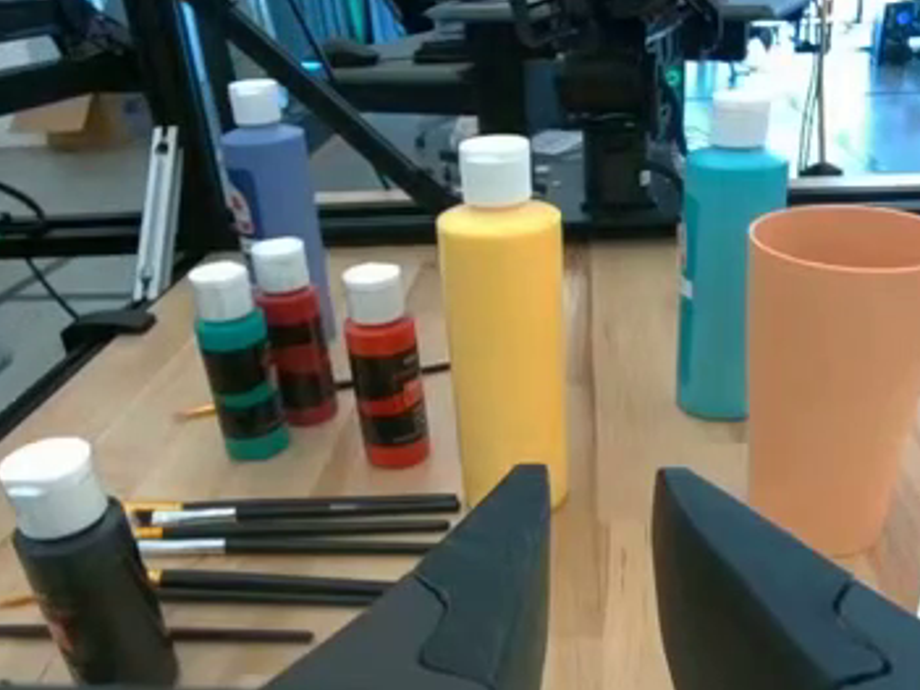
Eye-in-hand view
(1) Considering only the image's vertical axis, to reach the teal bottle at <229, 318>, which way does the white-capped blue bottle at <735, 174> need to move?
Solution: Down.
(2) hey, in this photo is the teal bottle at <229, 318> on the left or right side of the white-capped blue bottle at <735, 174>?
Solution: Left.
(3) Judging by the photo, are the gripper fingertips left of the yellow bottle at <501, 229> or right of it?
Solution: Right.
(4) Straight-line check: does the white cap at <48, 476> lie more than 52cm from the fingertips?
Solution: Nope.
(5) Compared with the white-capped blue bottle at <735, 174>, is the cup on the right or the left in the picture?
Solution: Right.
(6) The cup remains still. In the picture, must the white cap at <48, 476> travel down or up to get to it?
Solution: Up.
